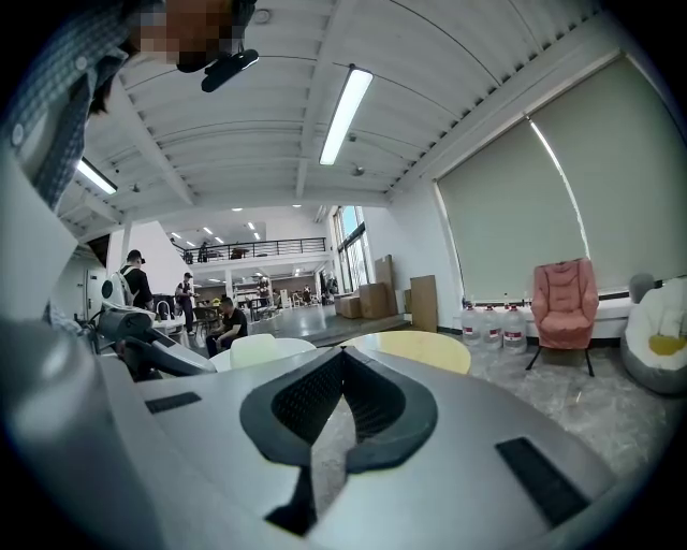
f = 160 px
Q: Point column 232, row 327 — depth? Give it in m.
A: 2.02
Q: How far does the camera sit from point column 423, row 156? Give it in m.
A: 2.12
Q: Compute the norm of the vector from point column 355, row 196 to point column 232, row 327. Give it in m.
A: 3.08
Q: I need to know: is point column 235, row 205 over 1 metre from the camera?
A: Yes
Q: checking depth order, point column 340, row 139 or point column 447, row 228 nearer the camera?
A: point column 340, row 139
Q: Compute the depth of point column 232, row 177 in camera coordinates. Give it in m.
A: 1.96
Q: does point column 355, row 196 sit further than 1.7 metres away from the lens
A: Yes
